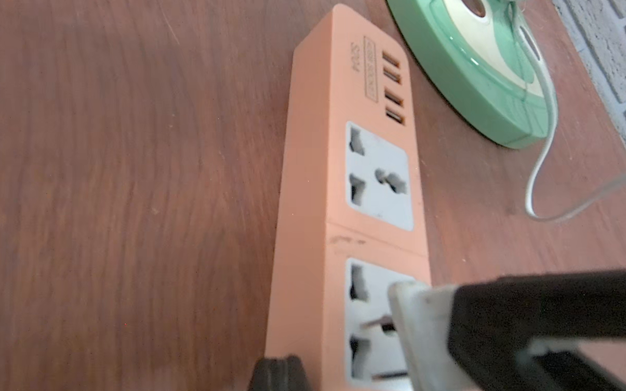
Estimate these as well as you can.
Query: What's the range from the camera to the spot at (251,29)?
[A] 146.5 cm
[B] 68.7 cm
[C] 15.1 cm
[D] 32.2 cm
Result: C
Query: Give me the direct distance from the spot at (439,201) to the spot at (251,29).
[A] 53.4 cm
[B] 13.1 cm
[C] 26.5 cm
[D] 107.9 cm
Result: B
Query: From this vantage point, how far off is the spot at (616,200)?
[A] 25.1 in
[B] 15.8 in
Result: B
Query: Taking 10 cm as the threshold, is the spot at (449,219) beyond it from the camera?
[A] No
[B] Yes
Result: B
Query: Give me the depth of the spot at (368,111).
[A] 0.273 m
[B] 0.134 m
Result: B
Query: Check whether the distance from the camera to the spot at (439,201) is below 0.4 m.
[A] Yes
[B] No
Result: A
